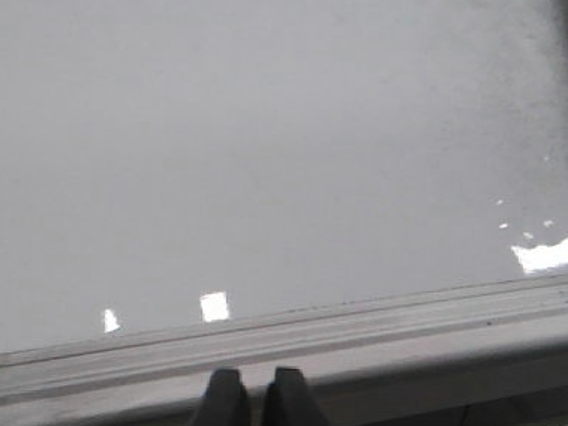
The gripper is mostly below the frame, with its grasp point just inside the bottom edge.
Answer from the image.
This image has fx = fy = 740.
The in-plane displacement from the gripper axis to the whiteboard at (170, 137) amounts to 2.1 cm left and 2.6 cm up.
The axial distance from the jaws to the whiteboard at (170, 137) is 7.8 cm.
